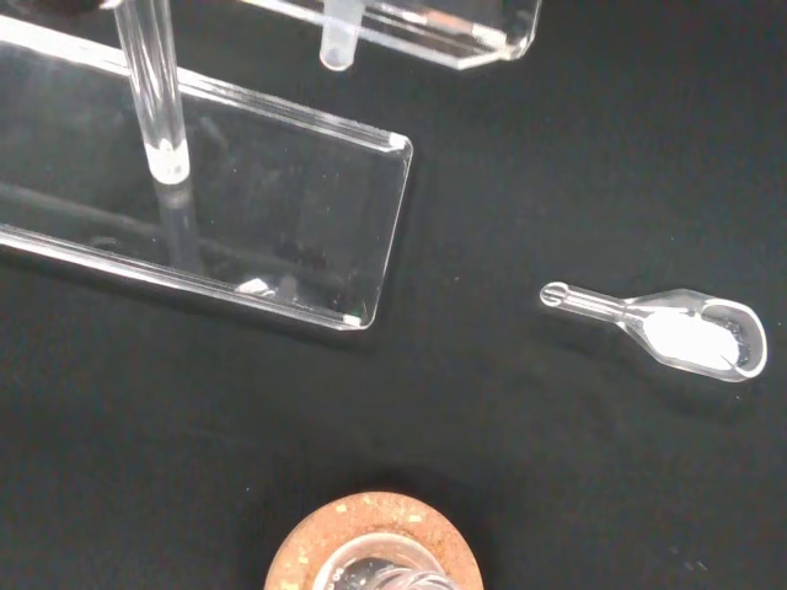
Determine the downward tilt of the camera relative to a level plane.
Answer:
69°.
